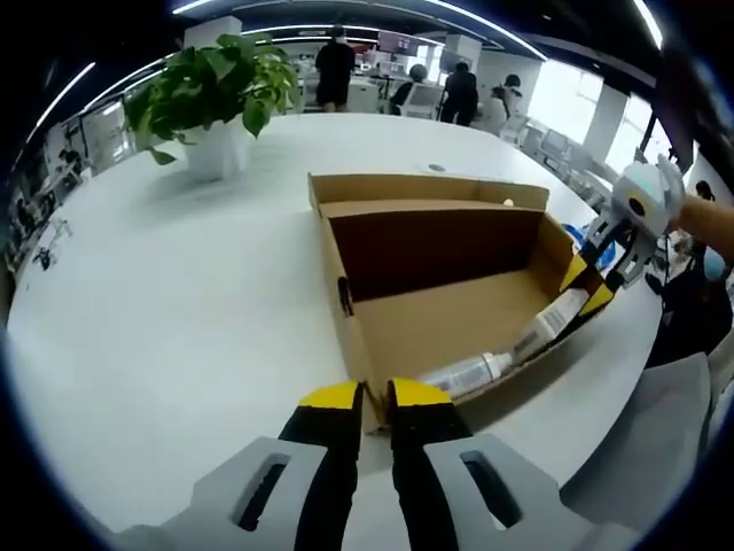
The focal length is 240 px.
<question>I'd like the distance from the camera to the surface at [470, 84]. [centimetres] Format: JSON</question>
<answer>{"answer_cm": 214.8}</answer>
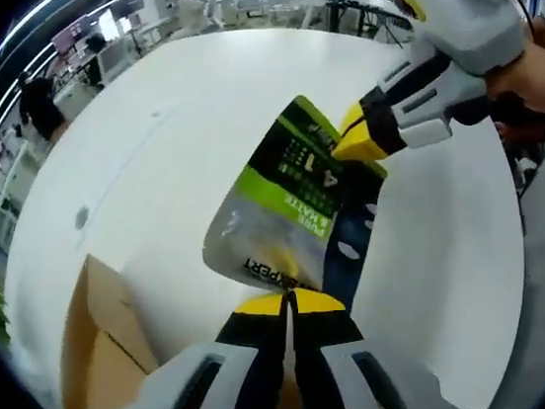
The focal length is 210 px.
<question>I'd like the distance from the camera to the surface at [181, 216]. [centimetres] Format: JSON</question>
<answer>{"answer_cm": 19.5}</answer>
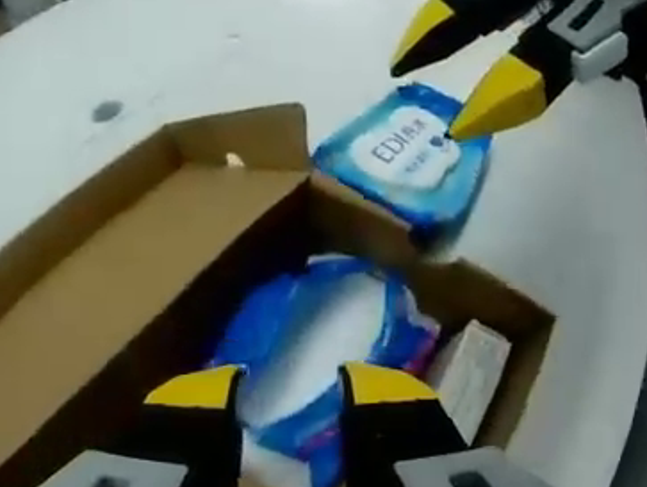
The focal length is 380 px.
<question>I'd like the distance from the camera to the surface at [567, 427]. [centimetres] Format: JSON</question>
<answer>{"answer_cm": 20.5}</answer>
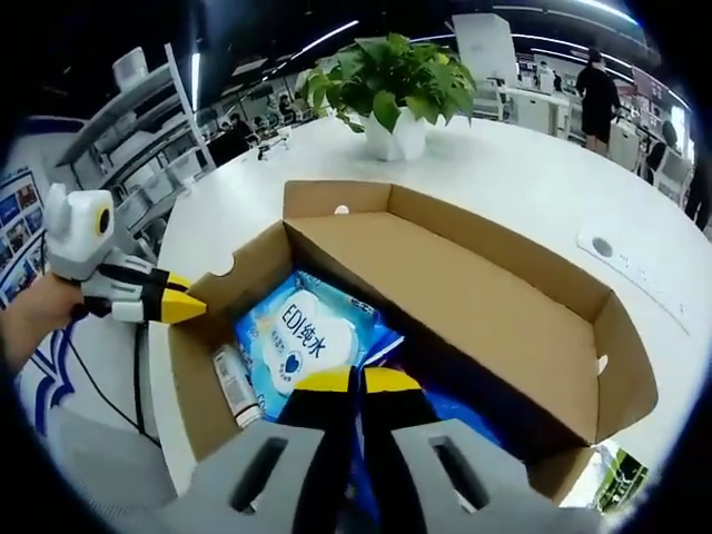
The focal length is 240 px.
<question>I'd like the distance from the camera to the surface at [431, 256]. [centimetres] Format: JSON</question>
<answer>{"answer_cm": 19.5}</answer>
